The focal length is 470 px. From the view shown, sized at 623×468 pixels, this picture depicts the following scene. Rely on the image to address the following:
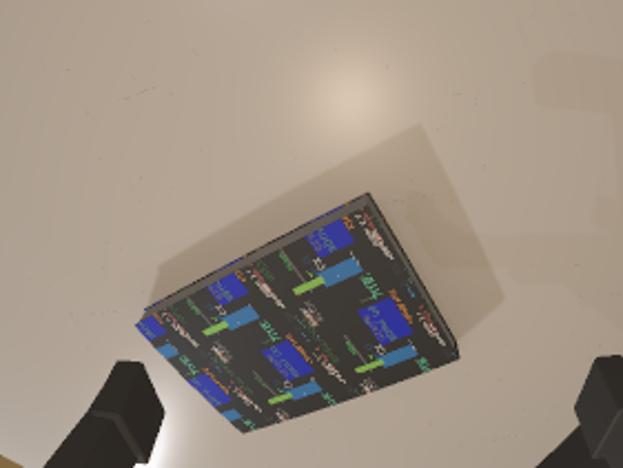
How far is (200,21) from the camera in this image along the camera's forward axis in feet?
0.913

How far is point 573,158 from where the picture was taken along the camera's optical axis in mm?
287

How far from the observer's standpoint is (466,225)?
323mm

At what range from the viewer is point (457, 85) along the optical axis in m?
0.277

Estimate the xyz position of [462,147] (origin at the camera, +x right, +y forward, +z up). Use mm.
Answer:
(99, 296, 58)

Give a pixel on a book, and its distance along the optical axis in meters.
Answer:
(304, 322), 0.353 meters

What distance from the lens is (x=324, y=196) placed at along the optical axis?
12.85 inches

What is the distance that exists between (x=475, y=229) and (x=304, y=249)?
123 millimetres

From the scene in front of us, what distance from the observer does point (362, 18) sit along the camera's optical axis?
26.6 cm

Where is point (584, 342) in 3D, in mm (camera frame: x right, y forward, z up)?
(242, 360, -97)

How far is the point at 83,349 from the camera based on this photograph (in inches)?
17.30

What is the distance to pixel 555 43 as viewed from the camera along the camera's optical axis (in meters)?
0.253
